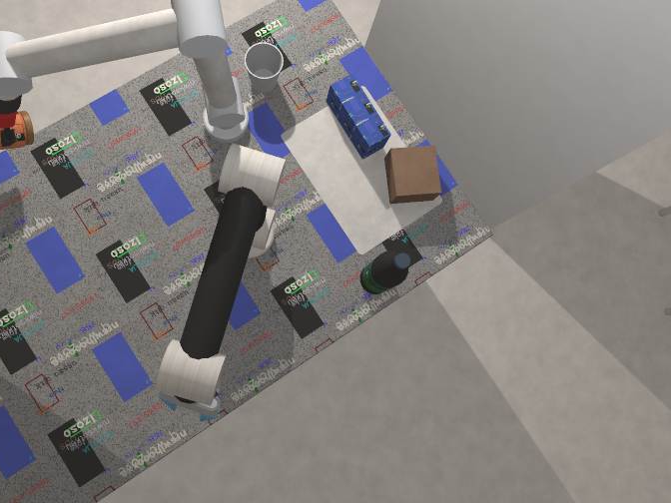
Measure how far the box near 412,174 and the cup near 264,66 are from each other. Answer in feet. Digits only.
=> 1.5
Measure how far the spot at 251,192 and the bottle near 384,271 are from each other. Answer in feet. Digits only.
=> 1.2
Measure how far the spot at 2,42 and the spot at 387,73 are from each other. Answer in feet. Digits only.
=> 4.9
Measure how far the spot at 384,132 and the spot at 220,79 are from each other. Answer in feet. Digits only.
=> 1.4
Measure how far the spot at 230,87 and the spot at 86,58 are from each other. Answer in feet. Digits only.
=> 1.0
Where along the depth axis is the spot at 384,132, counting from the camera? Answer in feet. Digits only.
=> 5.1
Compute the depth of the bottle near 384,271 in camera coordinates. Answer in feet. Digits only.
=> 4.5
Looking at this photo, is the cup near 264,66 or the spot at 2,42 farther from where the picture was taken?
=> cup near 264,66
